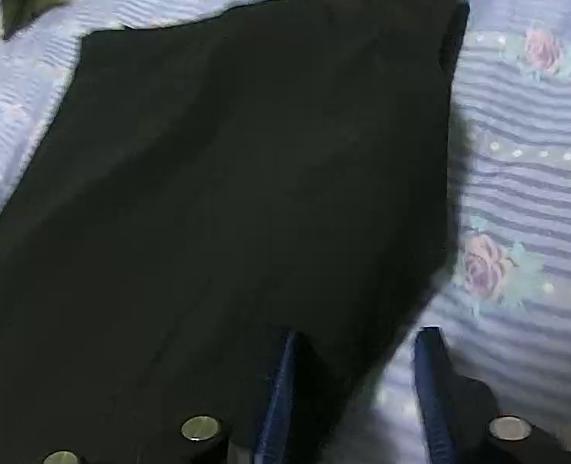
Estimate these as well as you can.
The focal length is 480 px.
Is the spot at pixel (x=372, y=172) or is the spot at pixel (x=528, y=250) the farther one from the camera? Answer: spot at pixel (x=372, y=172)
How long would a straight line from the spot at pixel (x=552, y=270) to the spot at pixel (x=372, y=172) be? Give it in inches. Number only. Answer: 2.6
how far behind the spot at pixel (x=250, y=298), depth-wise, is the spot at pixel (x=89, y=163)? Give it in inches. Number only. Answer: 3.4
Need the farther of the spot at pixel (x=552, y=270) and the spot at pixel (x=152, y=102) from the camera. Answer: spot at pixel (x=152, y=102)
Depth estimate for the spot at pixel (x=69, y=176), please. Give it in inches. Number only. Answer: 9.8
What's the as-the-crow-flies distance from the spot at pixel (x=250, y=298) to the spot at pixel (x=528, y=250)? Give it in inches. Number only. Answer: 3.6
